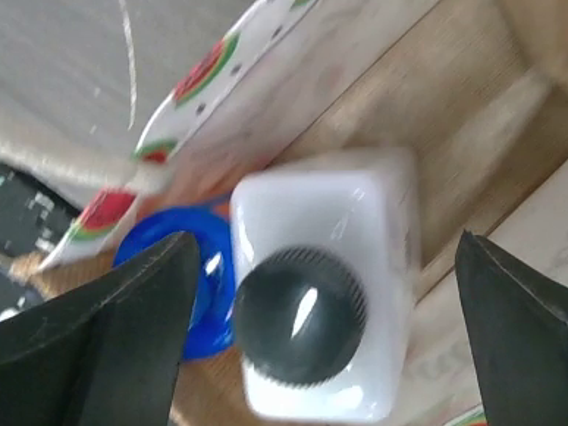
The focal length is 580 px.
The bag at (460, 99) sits thirty centimetres from the camera.
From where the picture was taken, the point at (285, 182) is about sixteen centimetres away.
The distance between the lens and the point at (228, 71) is nineteen centimetres.
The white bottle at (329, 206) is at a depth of sixteen centimetres.
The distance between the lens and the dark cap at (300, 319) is fifteen centimetres.
